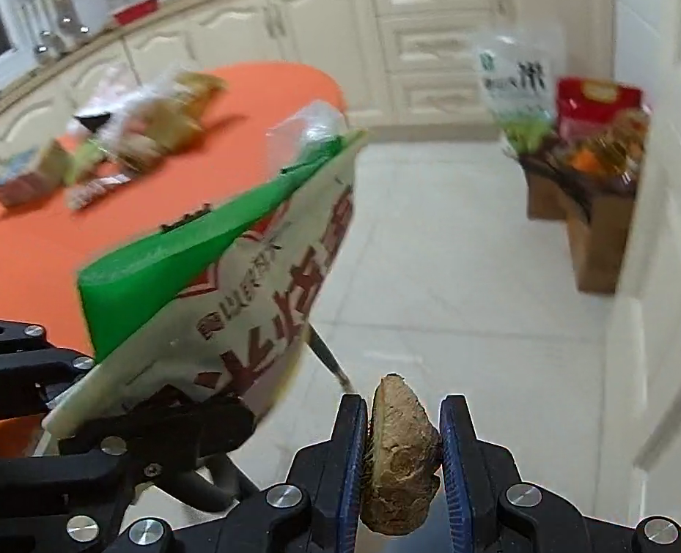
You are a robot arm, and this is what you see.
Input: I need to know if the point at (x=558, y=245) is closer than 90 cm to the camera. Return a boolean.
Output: false
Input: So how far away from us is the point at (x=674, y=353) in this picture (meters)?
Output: Estimated at 0.407 m.
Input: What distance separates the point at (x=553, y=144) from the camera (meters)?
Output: I'd say 1.156 m.
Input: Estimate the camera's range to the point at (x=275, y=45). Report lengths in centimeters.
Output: 162.8 cm, roughly.
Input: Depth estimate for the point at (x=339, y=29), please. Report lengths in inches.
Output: Maybe 59.4 in.
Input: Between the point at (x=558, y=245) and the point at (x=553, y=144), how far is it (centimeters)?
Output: I'd say 29.5 cm.
